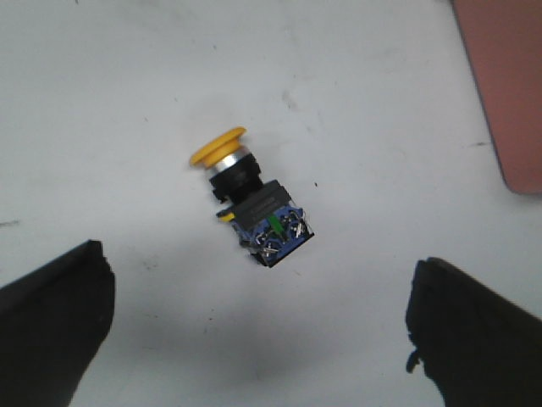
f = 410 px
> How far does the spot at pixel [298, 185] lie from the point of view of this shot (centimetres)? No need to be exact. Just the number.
26
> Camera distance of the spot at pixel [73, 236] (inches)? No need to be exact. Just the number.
9
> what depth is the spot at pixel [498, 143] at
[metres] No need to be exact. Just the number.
0.30
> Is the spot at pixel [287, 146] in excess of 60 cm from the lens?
No.
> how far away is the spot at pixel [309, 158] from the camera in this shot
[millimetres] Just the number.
268
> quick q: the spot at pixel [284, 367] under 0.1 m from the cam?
No.
